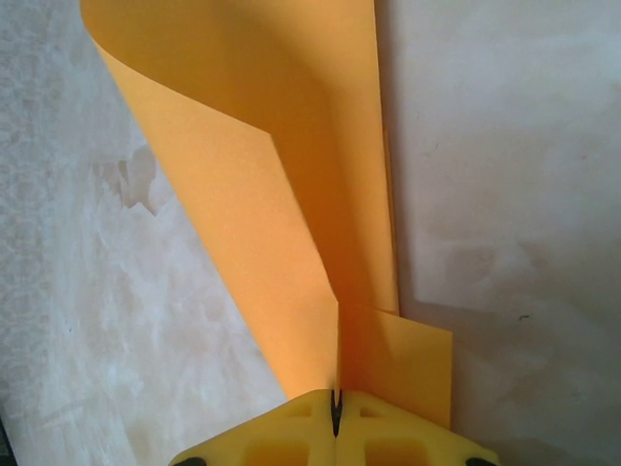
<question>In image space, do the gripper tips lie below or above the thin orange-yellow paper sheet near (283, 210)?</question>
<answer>below</answer>
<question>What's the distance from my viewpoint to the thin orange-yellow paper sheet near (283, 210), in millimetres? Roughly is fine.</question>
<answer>90</answer>
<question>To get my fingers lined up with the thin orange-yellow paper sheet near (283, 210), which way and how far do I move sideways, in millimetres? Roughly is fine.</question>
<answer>left: 12</answer>
